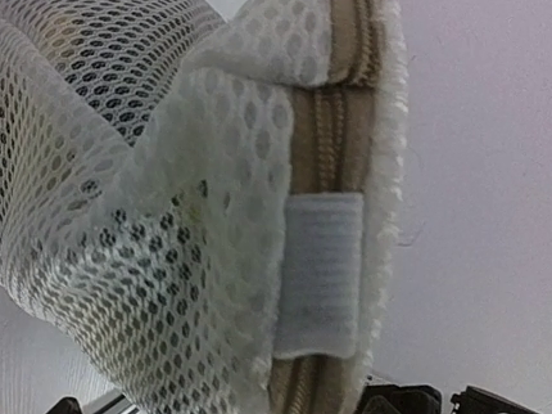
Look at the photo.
pixel (x=18, y=251) range from camera ... 9.7 cm
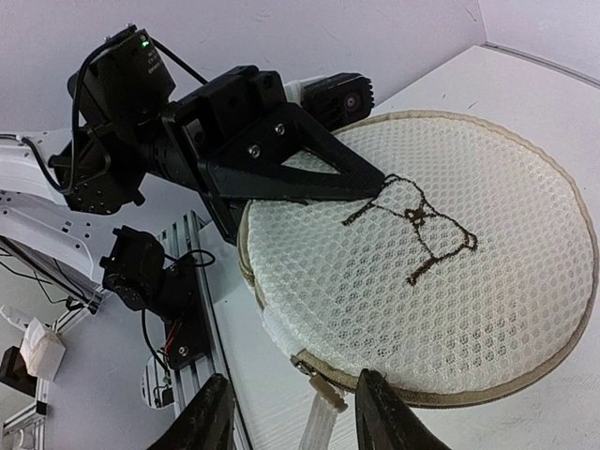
pixel (x=436, y=220) range from camera ... 12.7 cm
